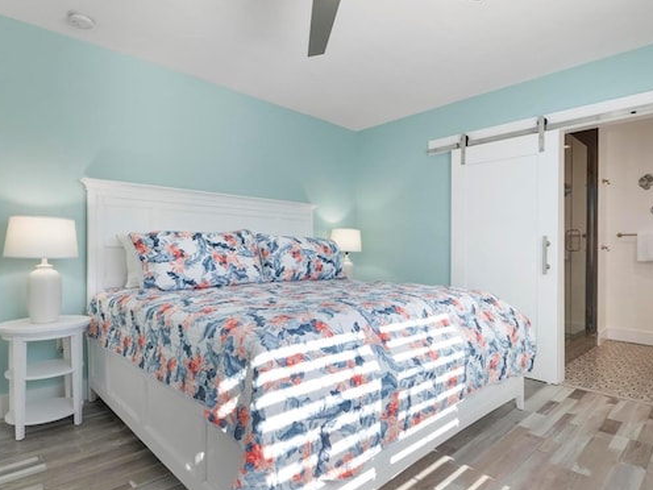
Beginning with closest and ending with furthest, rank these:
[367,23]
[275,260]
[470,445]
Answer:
[470,445]
[367,23]
[275,260]

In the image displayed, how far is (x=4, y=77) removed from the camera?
2.52m

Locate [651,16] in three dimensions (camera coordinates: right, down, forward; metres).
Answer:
(1.98, -1.39, 2.29)

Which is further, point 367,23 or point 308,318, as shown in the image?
point 367,23

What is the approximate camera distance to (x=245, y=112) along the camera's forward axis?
3668mm

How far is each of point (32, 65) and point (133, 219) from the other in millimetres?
1137

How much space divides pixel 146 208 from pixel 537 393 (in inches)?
127

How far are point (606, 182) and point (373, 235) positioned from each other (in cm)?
273

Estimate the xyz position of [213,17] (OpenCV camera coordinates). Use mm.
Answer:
(-700, -1418, 2463)

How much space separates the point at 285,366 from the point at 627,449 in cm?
195

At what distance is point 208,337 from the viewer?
4.70 ft

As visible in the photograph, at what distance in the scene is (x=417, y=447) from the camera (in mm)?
1706

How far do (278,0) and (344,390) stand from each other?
2162 mm

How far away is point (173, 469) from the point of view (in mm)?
1657

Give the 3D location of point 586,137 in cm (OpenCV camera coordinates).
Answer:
(309, -127, 448)

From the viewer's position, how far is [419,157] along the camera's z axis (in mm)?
4035

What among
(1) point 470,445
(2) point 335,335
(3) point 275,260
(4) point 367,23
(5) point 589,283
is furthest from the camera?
(5) point 589,283

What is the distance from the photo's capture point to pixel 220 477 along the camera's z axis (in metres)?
1.36

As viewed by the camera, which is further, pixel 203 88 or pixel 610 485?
pixel 203 88

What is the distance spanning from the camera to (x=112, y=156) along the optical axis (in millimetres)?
2920

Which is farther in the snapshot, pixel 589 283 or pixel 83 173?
pixel 589 283

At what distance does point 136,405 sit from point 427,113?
11.6 ft

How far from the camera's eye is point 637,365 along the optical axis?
3.30 m
